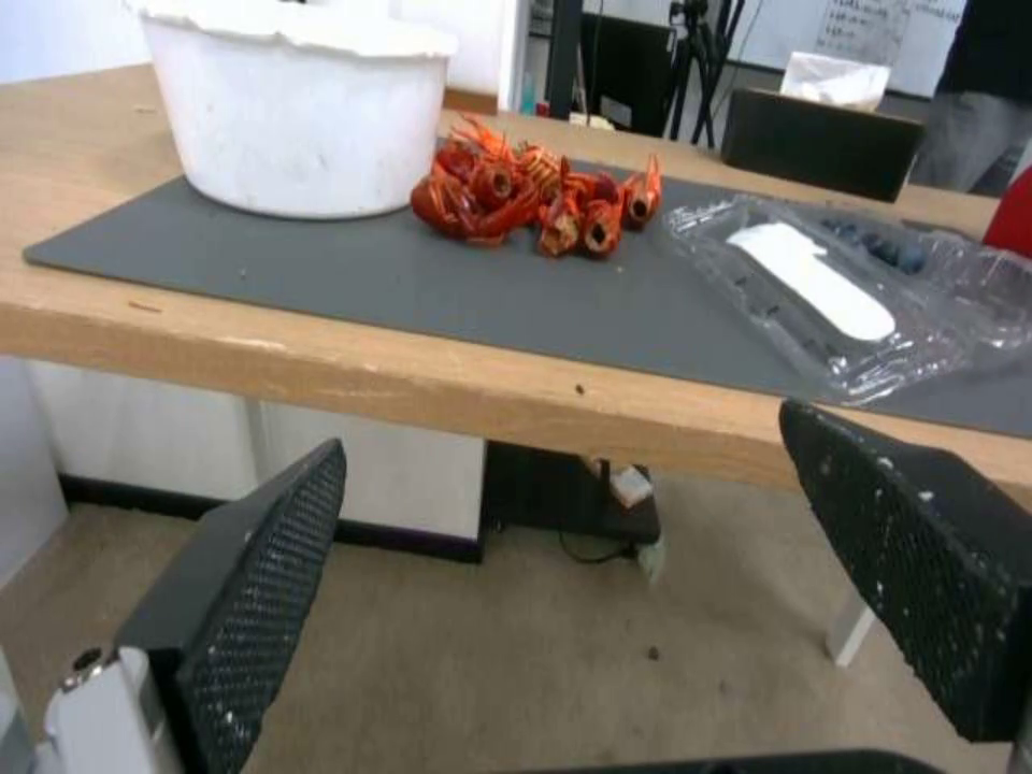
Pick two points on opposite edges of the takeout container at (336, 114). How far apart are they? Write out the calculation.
Actual size ≈ 17.7 cm
Edges: (162, 95), (436, 125)
Size in pixels = √((436 - 162)² + (125 - 95)²) = 276 px
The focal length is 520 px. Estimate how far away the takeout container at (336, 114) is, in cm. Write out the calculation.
Depth = focal length · actual size / size in pixels = 520 · 17.7 / 276 = 33.3 cm
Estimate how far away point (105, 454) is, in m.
1.171
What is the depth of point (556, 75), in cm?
92.2
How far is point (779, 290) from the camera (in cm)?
33.2
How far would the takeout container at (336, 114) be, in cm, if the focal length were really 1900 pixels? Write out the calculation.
Depth = focal length · actual size / size in pixels = 1900 · 17.7 / 276 = 121.8 cm
